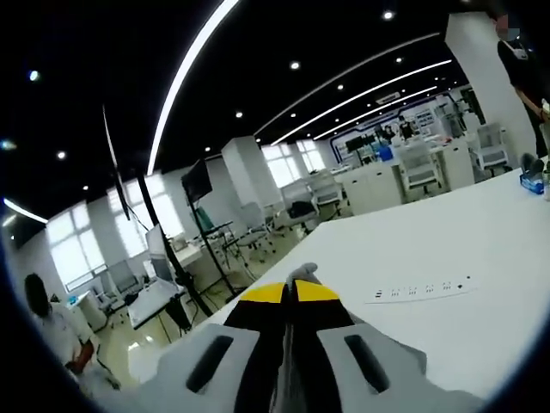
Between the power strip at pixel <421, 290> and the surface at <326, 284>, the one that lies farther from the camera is the surface at <326, 284>.
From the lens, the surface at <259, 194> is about 4.36 meters away.
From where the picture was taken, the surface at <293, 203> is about 2.77 meters away.
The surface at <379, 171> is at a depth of 2.32 meters.
